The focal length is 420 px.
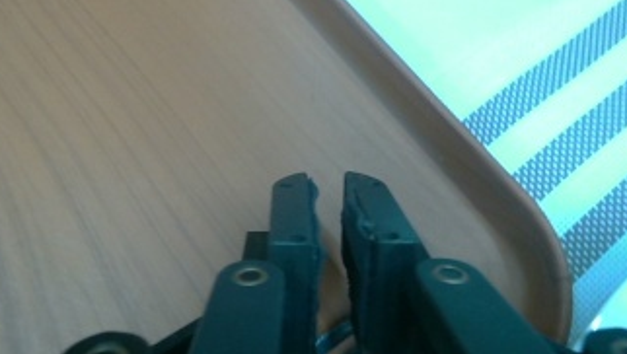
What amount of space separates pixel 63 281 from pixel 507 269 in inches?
4.83

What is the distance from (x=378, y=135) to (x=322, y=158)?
2.0 centimetres

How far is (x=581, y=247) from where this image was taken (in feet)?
0.43

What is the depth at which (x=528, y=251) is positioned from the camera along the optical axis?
0.12 meters

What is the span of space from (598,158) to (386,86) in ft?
0.24

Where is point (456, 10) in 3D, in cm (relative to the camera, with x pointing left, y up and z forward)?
(-5.1, 6.0, 15.6)

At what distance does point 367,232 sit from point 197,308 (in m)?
0.06

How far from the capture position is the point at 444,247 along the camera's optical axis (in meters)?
0.12

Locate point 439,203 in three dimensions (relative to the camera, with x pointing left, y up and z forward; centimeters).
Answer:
(-3.7, -0.8, 12.8)

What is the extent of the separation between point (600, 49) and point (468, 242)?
0.301 feet

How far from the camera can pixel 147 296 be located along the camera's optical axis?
11.1 centimetres

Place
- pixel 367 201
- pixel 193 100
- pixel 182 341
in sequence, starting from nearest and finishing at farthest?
pixel 182 341, pixel 367 201, pixel 193 100

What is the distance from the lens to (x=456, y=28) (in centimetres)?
15.3

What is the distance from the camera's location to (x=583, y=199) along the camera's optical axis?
0.14 meters

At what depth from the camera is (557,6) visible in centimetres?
16.1

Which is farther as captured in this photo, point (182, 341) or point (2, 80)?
point (2, 80)

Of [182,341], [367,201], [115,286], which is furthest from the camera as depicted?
[115,286]

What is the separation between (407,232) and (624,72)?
12.7 centimetres

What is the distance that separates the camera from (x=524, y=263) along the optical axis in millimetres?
121

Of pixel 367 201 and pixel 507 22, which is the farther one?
pixel 507 22

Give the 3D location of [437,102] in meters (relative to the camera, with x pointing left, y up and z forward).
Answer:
(-0.036, 0.022, 0.126)

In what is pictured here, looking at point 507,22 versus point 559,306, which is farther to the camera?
point 507,22

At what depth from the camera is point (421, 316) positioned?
6.6 cm
